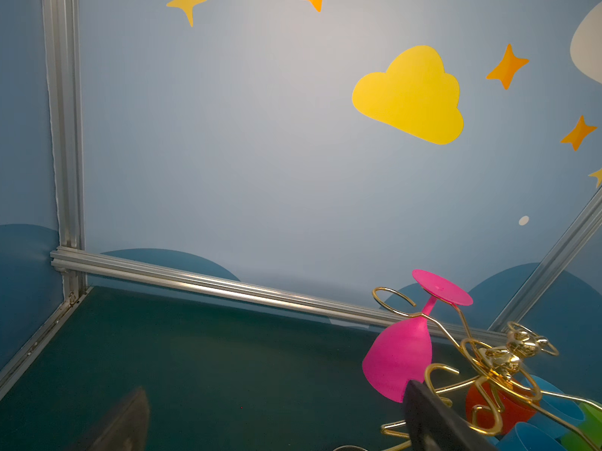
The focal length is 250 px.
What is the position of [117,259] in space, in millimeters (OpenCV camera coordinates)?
(-393, 68, 498)

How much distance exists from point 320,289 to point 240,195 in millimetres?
314

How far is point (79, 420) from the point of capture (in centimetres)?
29.0

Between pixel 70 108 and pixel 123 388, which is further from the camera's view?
pixel 70 108

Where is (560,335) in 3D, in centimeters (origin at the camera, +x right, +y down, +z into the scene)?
(67.7, 27.2, 72.5)

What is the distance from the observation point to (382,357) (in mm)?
359

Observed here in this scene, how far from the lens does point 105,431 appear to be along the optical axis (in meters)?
0.061

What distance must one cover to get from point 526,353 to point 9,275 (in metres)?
0.675

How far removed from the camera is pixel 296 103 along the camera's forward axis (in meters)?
0.493

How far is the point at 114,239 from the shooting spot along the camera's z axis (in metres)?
0.506

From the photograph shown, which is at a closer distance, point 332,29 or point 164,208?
point 332,29

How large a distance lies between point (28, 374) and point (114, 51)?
480 millimetres

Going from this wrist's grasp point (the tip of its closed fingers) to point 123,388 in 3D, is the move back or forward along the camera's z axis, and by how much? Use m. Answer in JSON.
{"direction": "forward", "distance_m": 0.257}

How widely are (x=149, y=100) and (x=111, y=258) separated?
305mm

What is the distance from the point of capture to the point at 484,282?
0.774 metres

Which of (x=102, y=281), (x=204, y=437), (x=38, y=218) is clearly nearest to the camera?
(x=204, y=437)

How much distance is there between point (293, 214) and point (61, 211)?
45.9 cm

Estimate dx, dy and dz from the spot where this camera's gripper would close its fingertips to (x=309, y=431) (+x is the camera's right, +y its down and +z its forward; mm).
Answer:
(25, 267, 318)

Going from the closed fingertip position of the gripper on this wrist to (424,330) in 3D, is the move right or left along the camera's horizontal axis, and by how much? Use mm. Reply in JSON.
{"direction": "right", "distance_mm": 176}

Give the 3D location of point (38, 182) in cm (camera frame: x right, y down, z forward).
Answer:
(-45.1, -7.1, 39.6)

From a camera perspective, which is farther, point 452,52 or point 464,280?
point 464,280

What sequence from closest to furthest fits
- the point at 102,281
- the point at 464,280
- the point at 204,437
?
the point at 204,437 → the point at 102,281 → the point at 464,280

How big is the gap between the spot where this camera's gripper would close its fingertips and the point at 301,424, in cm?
41.5

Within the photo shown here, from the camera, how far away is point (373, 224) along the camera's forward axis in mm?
627

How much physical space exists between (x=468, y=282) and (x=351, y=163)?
499mm

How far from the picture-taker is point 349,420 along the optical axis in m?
0.453

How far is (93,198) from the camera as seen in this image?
1.540ft
